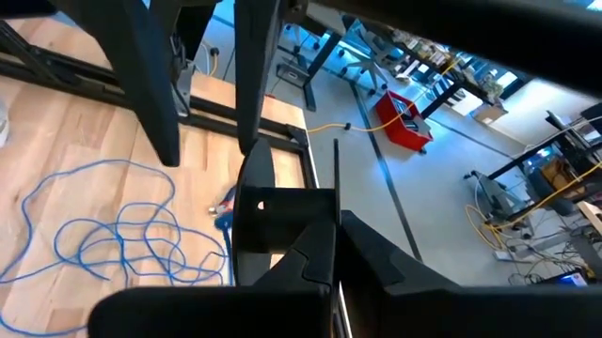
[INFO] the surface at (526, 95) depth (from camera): 4.67 meters
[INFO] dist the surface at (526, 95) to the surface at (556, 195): 2.74 meters
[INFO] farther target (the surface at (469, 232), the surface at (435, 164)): the surface at (435, 164)
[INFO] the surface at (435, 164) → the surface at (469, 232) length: 0.75 meters
